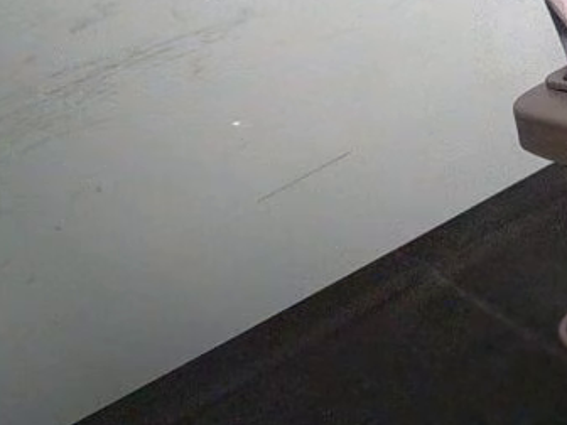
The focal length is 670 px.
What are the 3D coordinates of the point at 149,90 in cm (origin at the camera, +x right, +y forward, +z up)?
(-13.2, 64.7, 12.0)

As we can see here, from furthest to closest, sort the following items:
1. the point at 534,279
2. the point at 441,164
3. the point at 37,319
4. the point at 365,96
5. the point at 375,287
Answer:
1. the point at 441,164
2. the point at 365,96
3. the point at 37,319
4. the point at 375,287
5. the point at 534,279

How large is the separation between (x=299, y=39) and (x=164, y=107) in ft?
0.52

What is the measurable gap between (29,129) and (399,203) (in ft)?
1.39

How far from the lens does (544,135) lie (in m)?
0.23

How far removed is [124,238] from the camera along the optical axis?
0.68 meters

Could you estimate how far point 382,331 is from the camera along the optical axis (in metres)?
0.52

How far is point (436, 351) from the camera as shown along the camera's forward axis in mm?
482

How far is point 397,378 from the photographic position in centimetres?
47.2

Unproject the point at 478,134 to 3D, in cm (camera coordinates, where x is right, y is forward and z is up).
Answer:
(23.5, 81.1, 9.5)

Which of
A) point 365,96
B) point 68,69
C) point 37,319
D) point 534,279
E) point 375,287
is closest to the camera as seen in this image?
point 534,279

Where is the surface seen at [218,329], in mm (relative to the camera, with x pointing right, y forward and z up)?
(-74, 758, -134)

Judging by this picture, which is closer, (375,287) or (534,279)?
(534,279)

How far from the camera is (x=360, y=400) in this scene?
46.6 cm

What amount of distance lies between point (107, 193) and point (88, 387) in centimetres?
22.0

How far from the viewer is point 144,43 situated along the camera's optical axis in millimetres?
632

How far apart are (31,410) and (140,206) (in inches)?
9.88

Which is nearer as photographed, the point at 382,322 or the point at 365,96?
the point at 382,322

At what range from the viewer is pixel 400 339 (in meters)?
0.50

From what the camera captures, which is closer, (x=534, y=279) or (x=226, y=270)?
(x=534, y=279)

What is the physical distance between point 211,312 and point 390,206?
0.24 metres

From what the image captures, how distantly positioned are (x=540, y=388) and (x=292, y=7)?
1.421ft

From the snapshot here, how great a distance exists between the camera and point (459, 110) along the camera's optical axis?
0.79 meters
